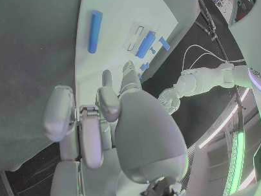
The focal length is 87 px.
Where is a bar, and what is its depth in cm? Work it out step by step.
Position in the image: (95, 31)
Opposite edges: (93, 53), (97, 11)
Span in pixels = √((97 - 93)² + (53 - 11)²) = 42 px
Actual span ≈ 5.0 cm
Distance = focal length × actual span / span in pixels = 87 × 5.0 / 42 = 10.4 cm
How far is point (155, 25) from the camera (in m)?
0.20
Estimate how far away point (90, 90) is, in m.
0.23
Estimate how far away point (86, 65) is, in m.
0.15
